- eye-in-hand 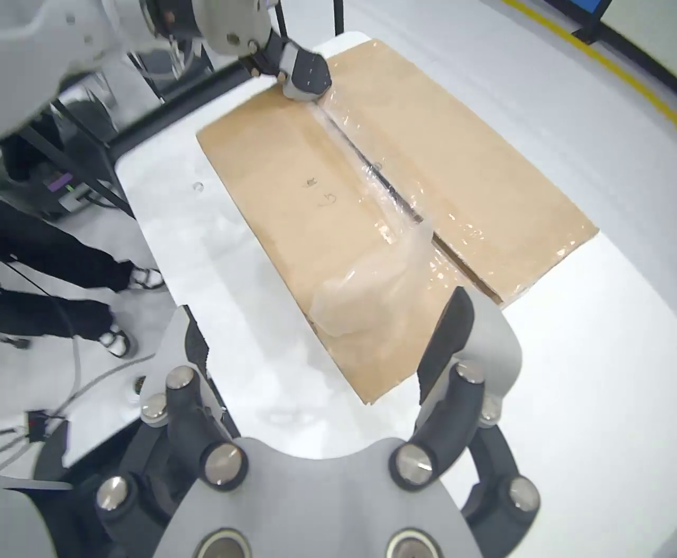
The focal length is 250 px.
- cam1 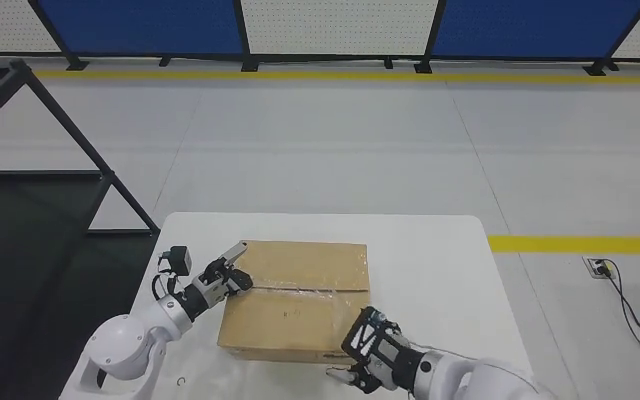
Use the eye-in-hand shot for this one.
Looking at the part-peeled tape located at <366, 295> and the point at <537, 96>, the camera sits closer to the part-peeled tape located at <366, 295>.
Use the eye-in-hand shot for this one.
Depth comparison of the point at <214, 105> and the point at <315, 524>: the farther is the point at <214, 105>.
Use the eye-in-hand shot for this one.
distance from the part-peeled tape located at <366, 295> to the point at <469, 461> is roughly 26.9 cm
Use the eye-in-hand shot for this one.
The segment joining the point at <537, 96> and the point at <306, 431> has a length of 185.6 cm.
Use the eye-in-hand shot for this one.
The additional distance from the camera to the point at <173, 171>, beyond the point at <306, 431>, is 13.4 cm.
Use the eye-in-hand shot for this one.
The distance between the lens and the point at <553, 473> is 28.1 cm.
